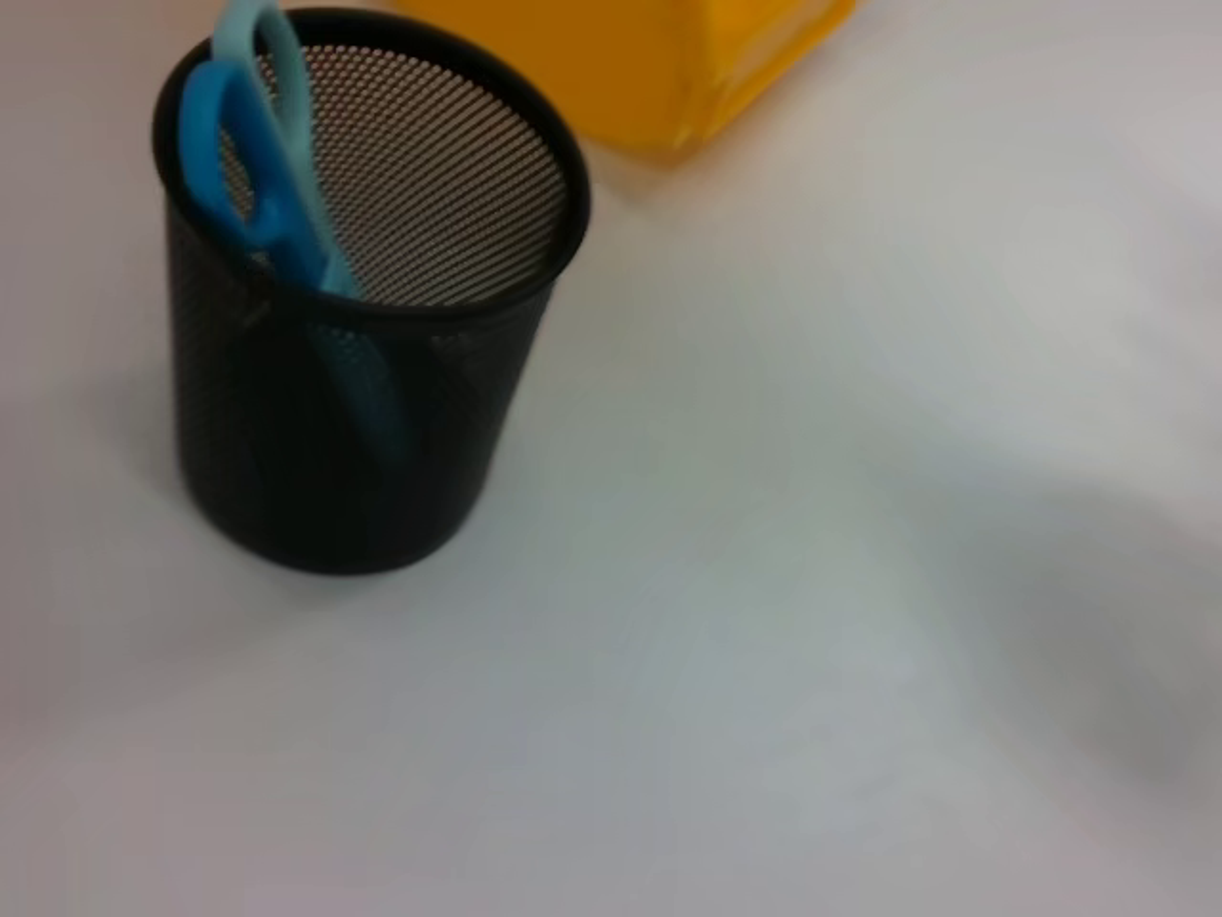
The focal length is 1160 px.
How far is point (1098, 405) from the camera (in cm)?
39.7
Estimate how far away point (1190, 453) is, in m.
0.40
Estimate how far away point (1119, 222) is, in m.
0.46
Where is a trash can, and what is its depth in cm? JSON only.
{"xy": [650, 58], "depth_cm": 35.6}
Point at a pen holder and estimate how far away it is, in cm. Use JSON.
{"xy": [323, 440], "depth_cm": 24.6}
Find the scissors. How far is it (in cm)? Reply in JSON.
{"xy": [256, 172], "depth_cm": 22.7}
